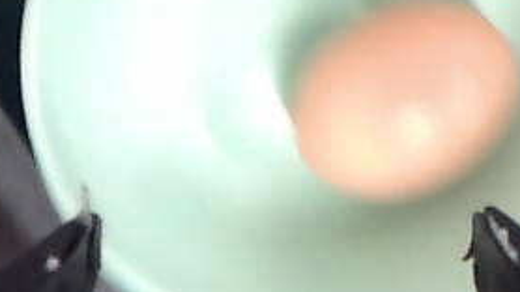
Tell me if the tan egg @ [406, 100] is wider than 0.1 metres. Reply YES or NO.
NO
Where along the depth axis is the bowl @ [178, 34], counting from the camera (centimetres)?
Its depth is about 23.4 centimetres.
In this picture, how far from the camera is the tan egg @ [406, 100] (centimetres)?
22.6 centimetres or so.
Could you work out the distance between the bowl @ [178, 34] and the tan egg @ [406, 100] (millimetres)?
About 65 millimetres.
